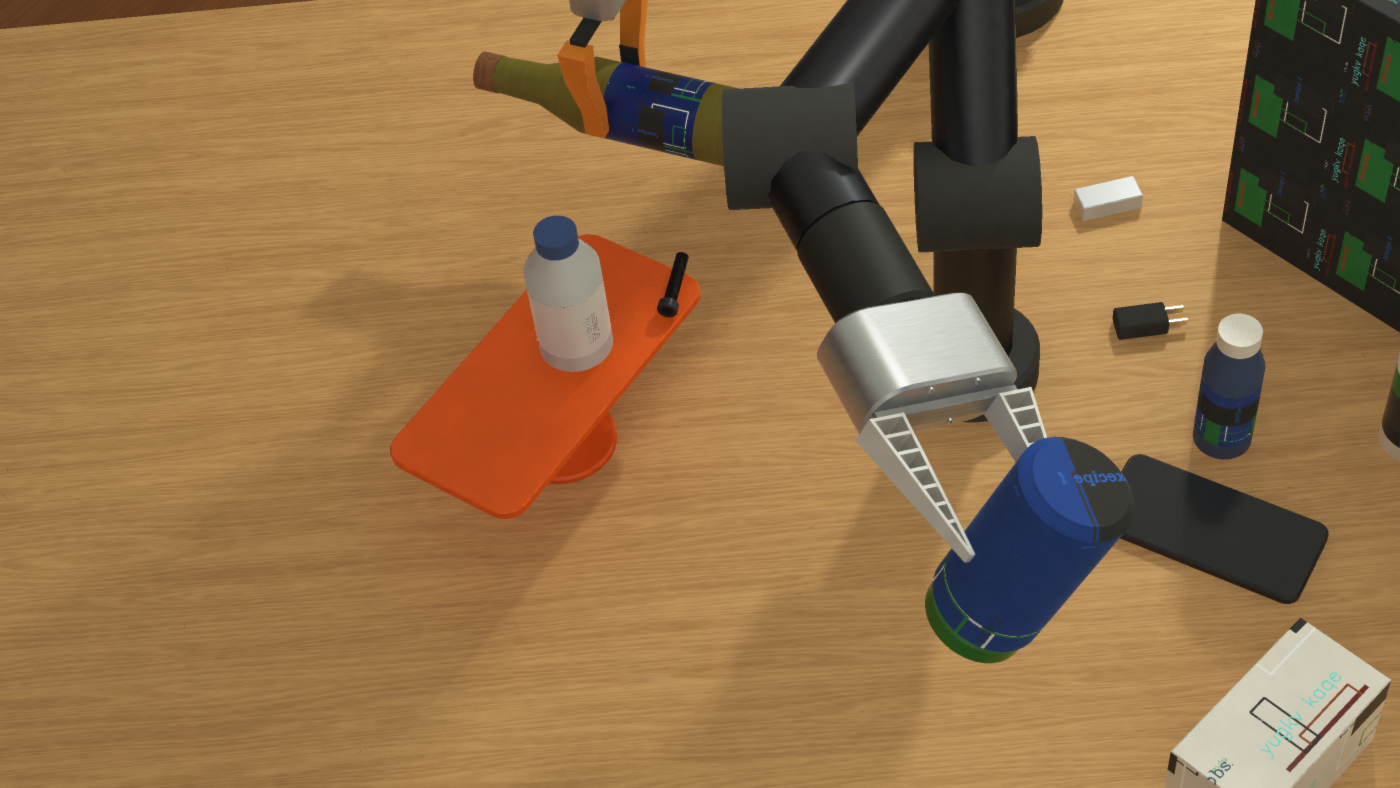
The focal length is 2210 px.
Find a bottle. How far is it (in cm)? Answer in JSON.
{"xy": [567, 297], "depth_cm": 152.2}
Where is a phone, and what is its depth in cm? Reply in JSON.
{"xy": [1221, 530], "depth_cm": 155.4}
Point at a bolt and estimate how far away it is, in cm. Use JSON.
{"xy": [673, 287], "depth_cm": 161.2}
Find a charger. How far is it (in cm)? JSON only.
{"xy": [1145, 320], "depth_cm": 166.8}
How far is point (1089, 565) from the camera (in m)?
1.21
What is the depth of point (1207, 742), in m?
1.37
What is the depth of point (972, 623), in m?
1.26
